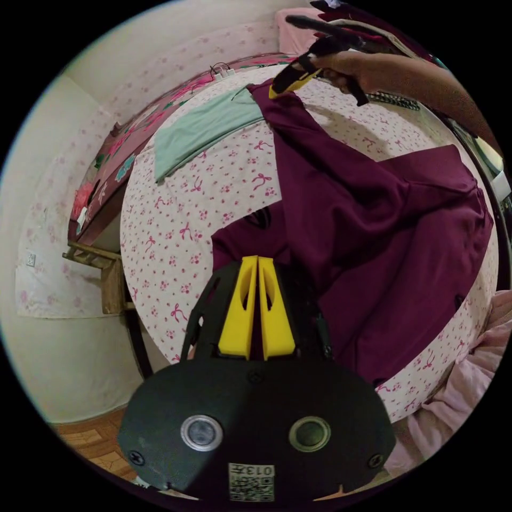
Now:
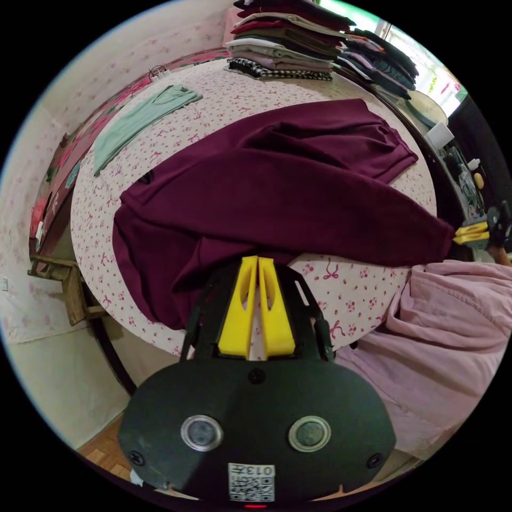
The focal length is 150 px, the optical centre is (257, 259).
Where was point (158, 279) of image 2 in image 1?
hidden
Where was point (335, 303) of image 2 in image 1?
[419, 386]
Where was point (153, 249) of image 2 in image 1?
hidden
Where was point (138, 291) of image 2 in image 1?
hidden
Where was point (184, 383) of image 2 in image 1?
on the gripper
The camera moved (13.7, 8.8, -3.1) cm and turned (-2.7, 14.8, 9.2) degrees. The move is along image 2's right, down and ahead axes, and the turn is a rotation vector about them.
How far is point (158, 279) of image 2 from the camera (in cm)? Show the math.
Same point in image 1: hidden, so can't triangulate
Depth: about 17.3 cm
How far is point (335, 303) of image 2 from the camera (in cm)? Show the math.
Same point in image 1: (419, 386)
Lens distortion: too large to triangulate
Depth: about 18.4 cm
